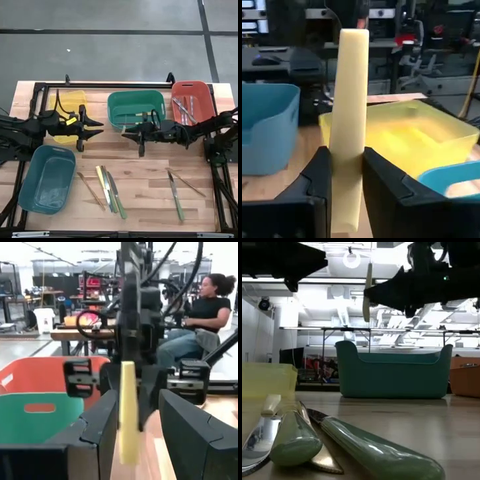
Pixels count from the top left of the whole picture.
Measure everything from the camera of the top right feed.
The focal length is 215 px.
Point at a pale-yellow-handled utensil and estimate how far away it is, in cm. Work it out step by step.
Position in the image: (351, 99)
Opposite edges: (331, 130), (365, 132)
Size in the image = sqrt((365 - 331)**2 + (132 - 130)**2) = 34 px
Actual size ~ 1.6 cm
Distance from the camera = focal length * actual size / size in the image = 215 * 1.6 / 34 = 10.1 cm
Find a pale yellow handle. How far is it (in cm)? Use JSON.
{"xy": [350, 143], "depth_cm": 9.9}
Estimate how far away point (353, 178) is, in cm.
10.1
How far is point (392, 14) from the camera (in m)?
0.23
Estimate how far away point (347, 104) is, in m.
0.10
